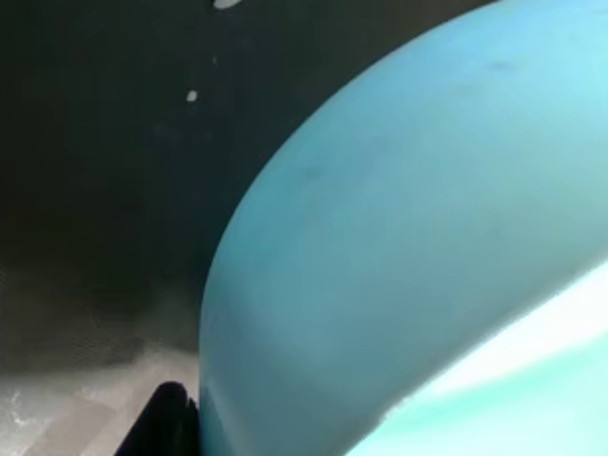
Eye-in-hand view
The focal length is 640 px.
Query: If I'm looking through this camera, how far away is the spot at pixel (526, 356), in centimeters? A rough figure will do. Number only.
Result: 13
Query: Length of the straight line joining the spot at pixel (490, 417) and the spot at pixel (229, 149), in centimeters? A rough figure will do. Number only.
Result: 8
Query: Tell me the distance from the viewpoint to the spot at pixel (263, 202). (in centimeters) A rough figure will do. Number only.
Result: 8
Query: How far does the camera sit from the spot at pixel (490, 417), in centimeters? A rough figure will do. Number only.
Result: 13
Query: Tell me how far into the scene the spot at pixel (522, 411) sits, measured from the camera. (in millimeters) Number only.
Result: 128
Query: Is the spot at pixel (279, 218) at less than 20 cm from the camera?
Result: Yes.
